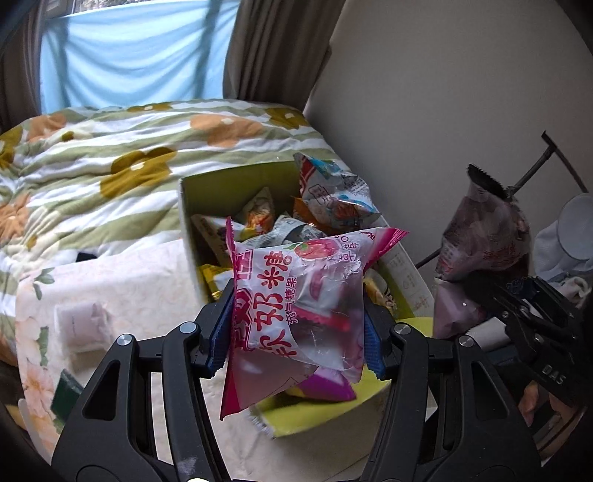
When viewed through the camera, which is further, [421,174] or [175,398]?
[421,174]

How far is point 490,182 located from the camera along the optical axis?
0.088 m

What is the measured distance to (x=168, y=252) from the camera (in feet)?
1.084

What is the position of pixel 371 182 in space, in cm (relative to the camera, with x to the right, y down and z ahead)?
(34.5, -20.5, 100.6)

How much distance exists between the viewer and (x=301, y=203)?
0.302 meters

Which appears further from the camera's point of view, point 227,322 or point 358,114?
point 358,114

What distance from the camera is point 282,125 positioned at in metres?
1.027

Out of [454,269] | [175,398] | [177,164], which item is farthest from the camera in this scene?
[177,164]

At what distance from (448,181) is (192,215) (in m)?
0.794

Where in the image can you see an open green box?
(190, 228)

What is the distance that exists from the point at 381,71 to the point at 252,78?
715 millimetres

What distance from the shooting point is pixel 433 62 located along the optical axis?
1.894 ft

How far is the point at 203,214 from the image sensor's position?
309mm

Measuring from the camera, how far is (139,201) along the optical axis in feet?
1.773

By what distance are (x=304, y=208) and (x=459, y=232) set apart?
0.215 metres

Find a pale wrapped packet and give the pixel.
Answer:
(83, 326)

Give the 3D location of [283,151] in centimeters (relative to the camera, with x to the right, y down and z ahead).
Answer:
(-5.2, -30.9, 89.6)

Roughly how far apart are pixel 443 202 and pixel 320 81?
3.327ft

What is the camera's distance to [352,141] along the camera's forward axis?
1.068m

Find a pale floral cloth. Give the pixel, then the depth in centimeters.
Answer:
(122, 282), 26.9 centimeters
